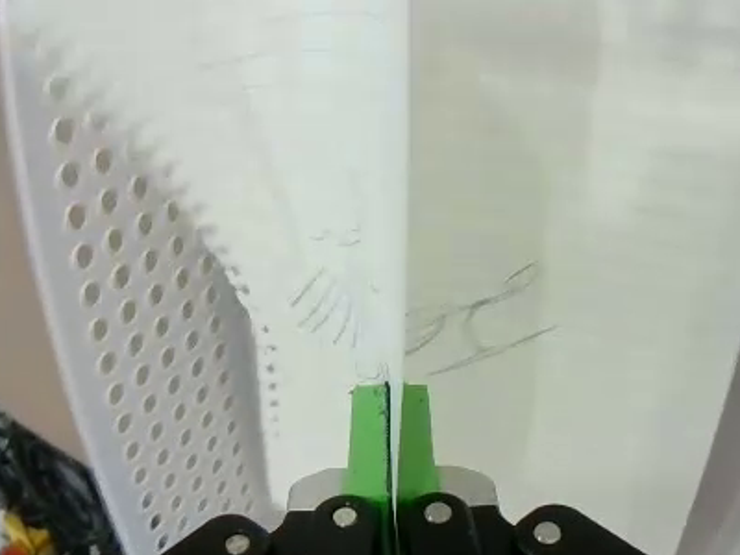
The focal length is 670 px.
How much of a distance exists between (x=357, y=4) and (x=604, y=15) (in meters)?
0.058

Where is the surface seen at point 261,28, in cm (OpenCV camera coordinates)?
(-2.9, -6.4, 16.4)

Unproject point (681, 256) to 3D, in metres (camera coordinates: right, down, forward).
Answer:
(0.077, -0.005, 0.154)

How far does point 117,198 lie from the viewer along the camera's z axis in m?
0.184

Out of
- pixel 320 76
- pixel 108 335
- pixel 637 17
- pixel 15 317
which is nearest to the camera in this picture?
pixel 637 17

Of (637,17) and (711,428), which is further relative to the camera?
(711,428)

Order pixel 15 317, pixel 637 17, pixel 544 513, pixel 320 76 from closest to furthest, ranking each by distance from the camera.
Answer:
pixel 544 513
pixel 637 17
pixel 320 76
pixel 15 317

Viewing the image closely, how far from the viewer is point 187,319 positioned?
22.4 cm

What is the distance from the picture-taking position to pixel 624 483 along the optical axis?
19.0cm

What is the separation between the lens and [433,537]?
9.6cm

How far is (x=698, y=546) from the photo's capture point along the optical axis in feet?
0.611

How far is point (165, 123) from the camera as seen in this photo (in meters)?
0.182

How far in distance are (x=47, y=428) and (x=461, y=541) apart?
36.6 cm

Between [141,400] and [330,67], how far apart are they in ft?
0.404

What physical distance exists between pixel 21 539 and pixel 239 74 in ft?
3.002

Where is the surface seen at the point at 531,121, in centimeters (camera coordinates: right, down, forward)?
(3.9, -3.9, 15.8)

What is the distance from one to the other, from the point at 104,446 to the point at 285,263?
0.084 metres

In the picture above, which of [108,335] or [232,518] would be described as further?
[108,335]

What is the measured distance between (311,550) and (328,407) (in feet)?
0.457

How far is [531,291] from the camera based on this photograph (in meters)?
0.178

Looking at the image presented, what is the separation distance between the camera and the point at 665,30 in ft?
0.437

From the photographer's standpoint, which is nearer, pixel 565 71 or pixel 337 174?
pixel 565 71

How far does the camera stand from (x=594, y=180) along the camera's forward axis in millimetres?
157
